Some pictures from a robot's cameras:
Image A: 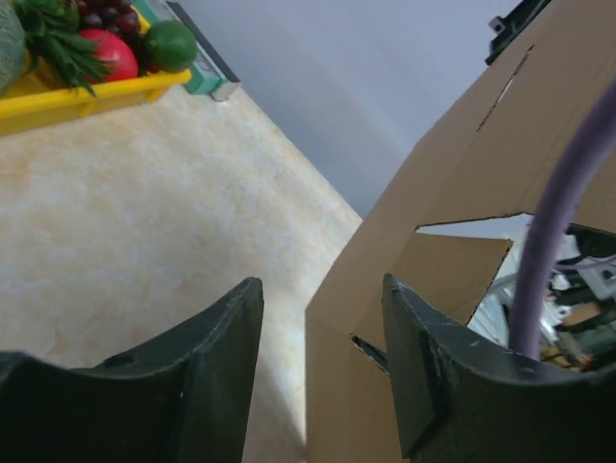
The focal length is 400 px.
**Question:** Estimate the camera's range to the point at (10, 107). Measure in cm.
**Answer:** I'd estimate 35.3 centimeters.

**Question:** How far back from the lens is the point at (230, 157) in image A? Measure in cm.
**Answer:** Approximately 67.7 centimeters.

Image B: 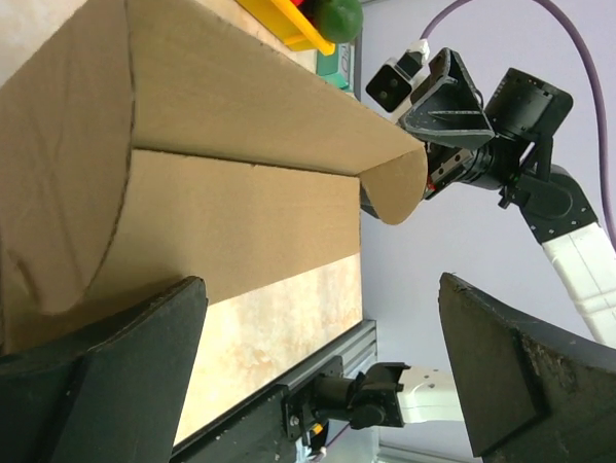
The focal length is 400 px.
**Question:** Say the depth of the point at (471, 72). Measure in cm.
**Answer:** 80.2 centimeters from the camera.

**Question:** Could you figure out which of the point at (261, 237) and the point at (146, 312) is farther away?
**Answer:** The point at (261, 237), I'd say.

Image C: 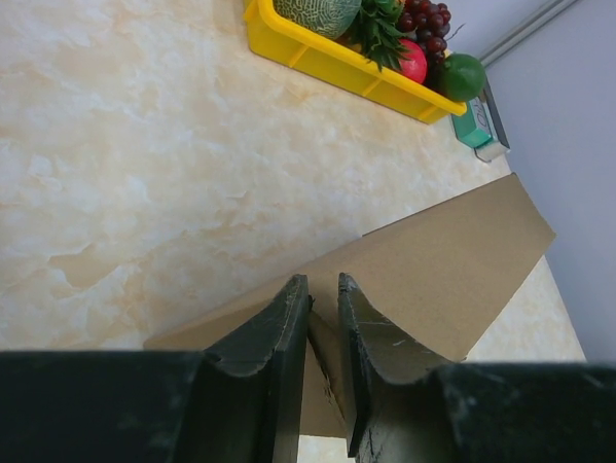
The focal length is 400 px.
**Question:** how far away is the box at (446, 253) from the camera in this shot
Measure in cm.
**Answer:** Somewhere near 22.1 centimeters.

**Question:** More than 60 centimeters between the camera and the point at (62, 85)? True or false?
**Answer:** False

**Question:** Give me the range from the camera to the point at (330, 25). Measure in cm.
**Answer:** That's 45.8 centimeters.

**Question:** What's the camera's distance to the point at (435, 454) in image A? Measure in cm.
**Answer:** Its depth is about 7.7 centimeters.

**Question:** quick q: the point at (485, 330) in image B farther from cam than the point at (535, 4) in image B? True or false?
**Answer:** False

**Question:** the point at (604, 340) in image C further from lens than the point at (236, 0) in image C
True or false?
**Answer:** True

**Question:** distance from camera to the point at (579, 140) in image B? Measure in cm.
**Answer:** It's roughly 72.0 centimeters from the lens.

